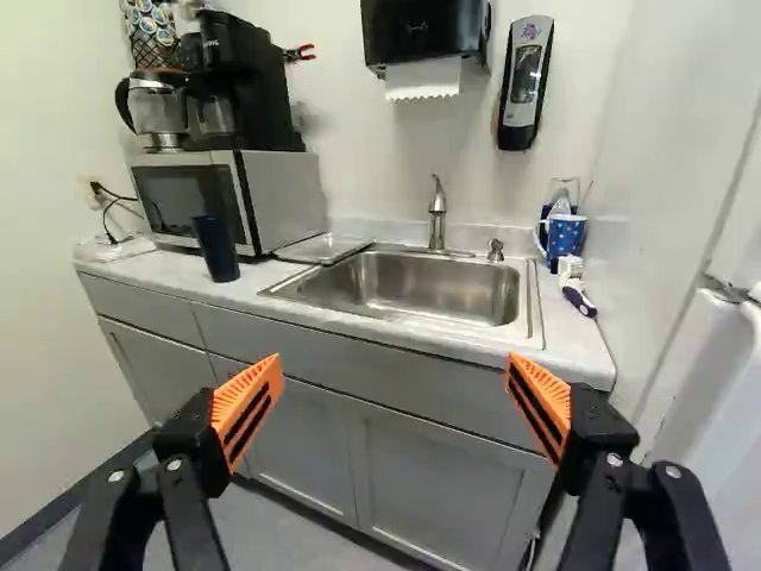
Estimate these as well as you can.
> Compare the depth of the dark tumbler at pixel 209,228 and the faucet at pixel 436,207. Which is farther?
I think the faucet.
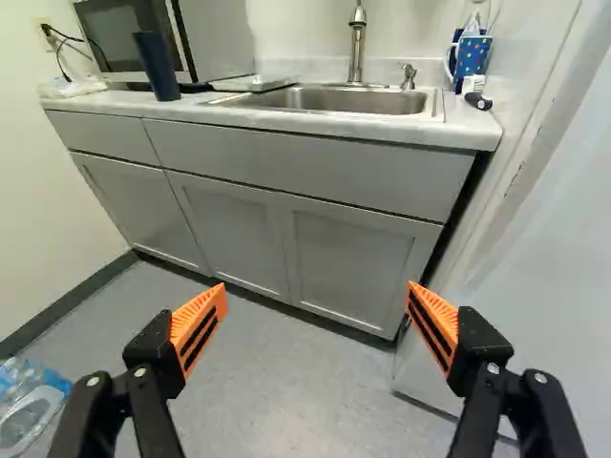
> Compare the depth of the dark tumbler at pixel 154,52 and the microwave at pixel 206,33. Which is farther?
I think the microwave.
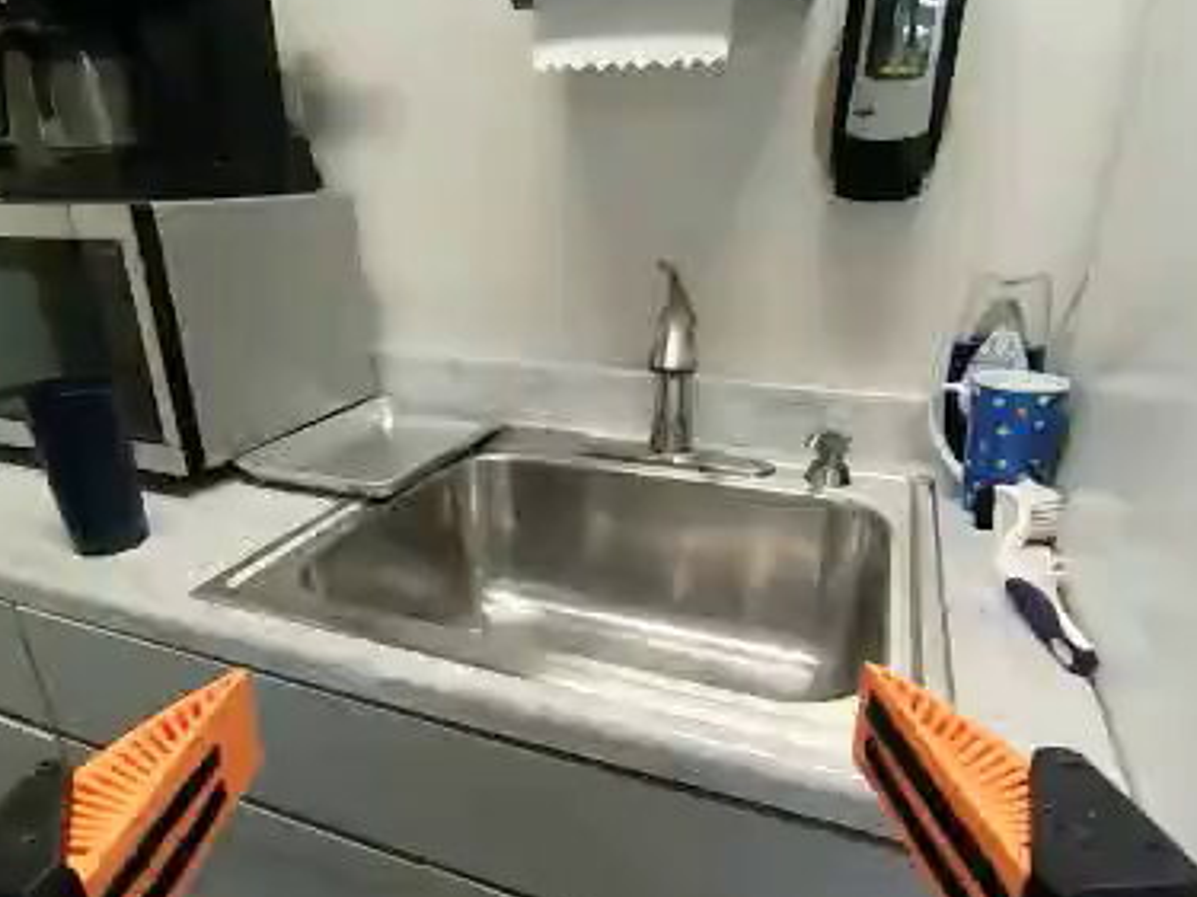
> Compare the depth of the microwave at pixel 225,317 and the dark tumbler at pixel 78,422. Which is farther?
I think the microwave.
